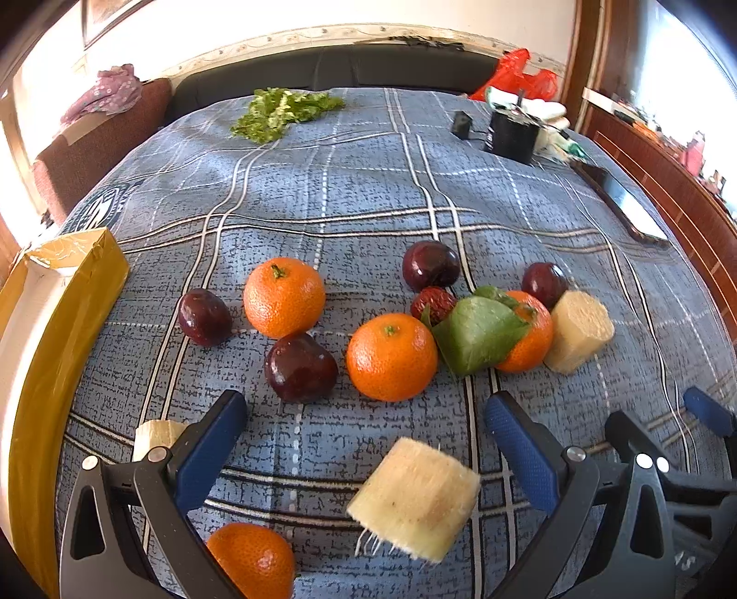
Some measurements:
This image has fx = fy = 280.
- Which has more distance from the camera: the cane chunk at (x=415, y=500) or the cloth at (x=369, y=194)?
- the cloth
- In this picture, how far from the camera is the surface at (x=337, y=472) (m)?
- 0.096 metres
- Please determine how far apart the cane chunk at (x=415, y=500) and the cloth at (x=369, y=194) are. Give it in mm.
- 178 millimetres
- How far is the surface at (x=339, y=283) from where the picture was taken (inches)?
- 5.7 inches
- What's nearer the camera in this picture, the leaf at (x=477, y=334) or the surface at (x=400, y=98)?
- the leaf at (x=477, y=334)
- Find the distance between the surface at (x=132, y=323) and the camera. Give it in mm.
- 132 millimetres
